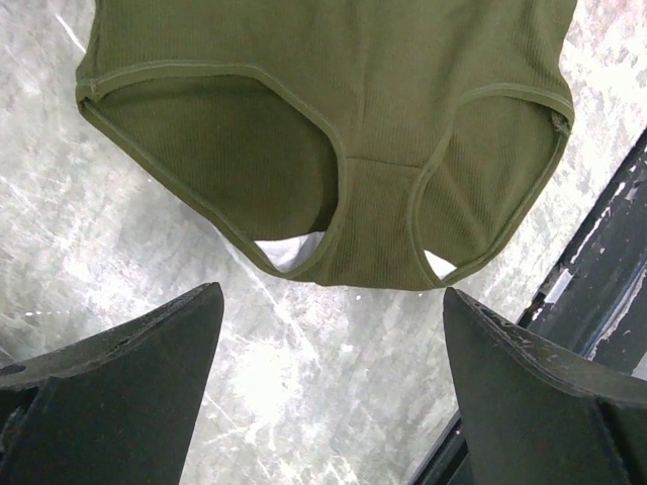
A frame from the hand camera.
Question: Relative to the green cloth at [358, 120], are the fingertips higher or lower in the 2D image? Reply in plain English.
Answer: In the 2D image, the fingertips appear lower than the green cloth at [358, 120].

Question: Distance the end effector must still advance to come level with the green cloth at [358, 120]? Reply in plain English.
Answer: The along-axis distance from the fingertips to the green cloth at [358, 120] works out to 0.145 m.

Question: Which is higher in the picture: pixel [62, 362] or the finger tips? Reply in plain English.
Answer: In the picture, the finger tips appear higher than pixel [62, 362].

